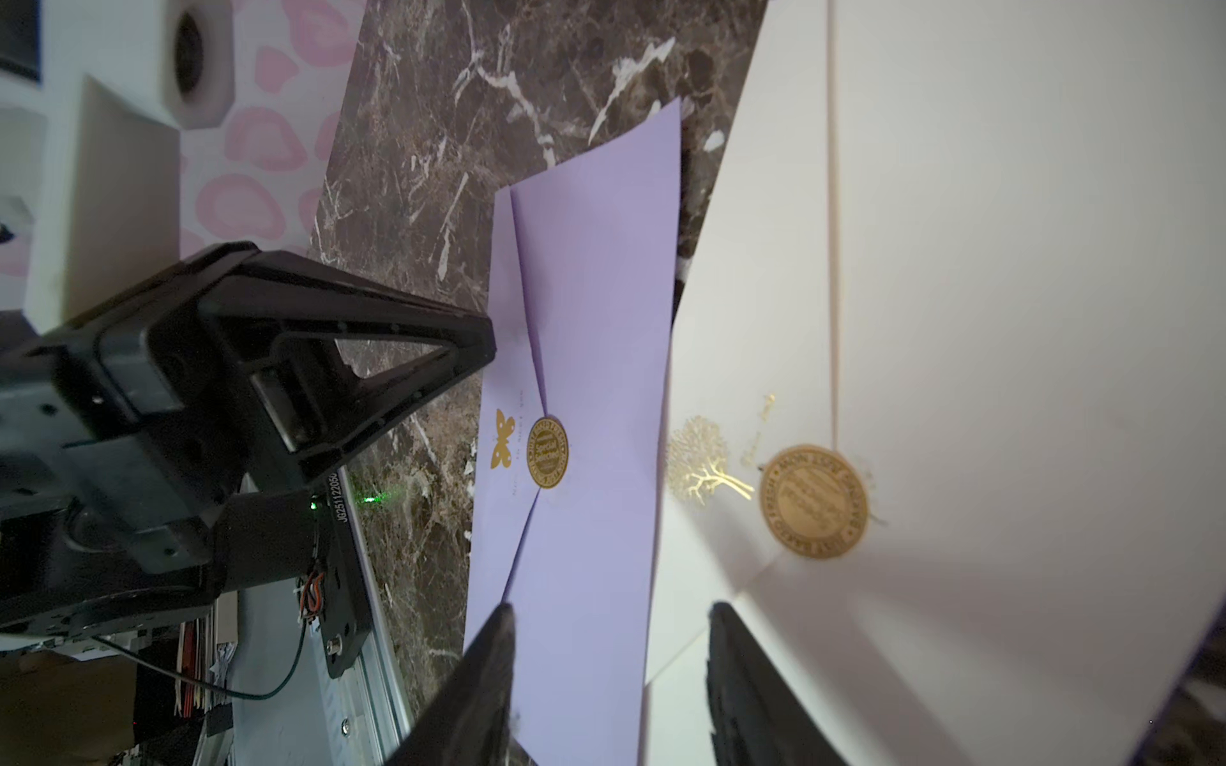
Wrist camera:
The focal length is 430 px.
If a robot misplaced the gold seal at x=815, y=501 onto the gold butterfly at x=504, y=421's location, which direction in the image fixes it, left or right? Right
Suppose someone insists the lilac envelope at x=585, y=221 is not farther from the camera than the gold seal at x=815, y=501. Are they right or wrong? Wrong
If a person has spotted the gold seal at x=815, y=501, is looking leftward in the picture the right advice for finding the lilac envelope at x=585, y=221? Yes
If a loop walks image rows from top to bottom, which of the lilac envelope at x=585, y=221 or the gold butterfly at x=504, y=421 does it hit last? The gold butterfly
